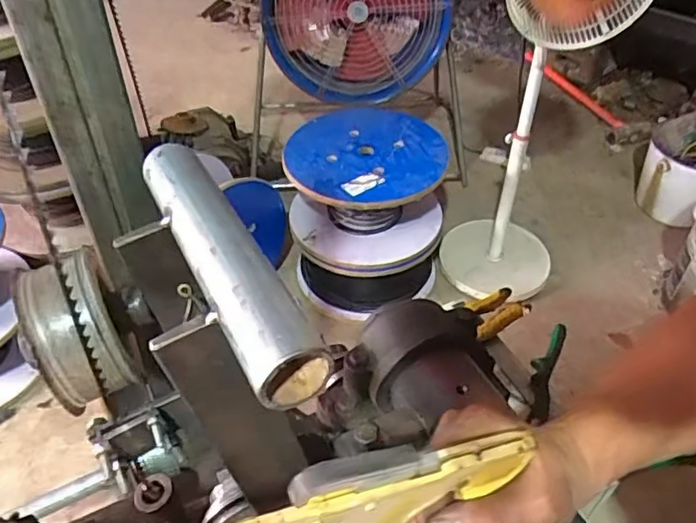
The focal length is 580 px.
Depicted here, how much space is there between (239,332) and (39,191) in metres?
1.470

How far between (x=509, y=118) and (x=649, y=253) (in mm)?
718

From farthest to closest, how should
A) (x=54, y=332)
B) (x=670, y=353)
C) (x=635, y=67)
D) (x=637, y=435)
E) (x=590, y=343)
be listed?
(x=635, y=67) → (x=590, y=343) → (x=670, y=353) → (x=637, y=435) → (x=54, y=332)

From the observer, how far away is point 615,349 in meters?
1.476

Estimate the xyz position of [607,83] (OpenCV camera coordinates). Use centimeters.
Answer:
(109.2, -75.2, 243.0)

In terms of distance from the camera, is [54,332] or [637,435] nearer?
[54,332]

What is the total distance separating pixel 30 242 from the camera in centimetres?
157.6

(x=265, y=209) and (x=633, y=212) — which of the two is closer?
(x=265, y=209)

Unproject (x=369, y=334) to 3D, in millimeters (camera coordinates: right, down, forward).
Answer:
(22, 72, 574)

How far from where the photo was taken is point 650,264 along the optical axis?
5.700 feet

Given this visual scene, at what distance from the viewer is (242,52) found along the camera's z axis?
2.597 m

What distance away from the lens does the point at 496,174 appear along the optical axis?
79.71 inches

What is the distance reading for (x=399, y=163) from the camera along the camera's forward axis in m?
1.423

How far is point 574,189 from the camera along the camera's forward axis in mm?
2082

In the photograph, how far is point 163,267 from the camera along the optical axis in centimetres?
31.8

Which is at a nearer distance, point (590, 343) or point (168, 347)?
point (168, 347)

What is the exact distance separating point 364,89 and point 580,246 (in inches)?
32.54

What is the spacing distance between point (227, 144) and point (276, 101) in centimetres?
61.8

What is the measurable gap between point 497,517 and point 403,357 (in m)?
0.234

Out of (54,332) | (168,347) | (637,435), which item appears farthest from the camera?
(637,435)

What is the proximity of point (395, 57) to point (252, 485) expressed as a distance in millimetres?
1633

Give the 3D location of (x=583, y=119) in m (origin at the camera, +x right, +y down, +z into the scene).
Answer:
(0.948, -0.572, 2.316)

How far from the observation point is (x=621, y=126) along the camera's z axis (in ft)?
7.188
